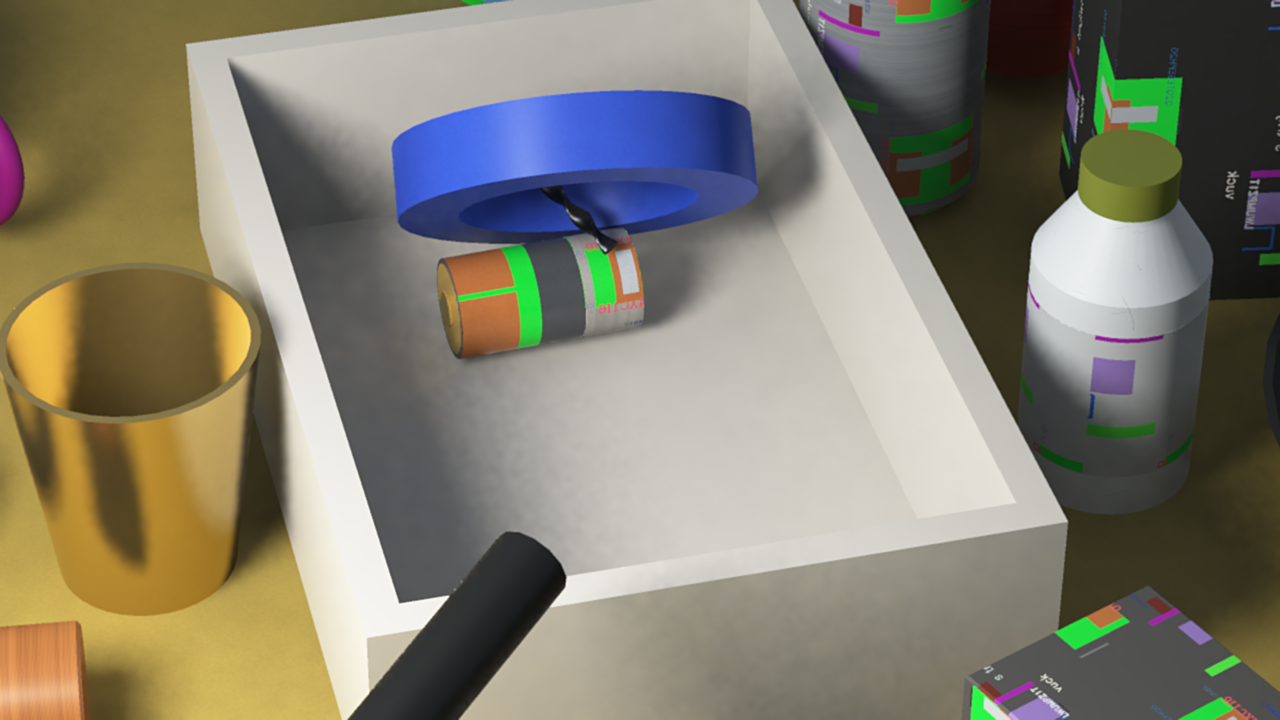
I'd like the distance from the camera to the battery near <539, 293>.
1.28m.

I'd like the distance from the camera to the cup near <143, 475>.
1.16m.

I'd like the distance from the camera to the bottle near <1116, 330>.
1.20m.

I'd like the distance from the camera to the point at <387, 421>.
1.27m.

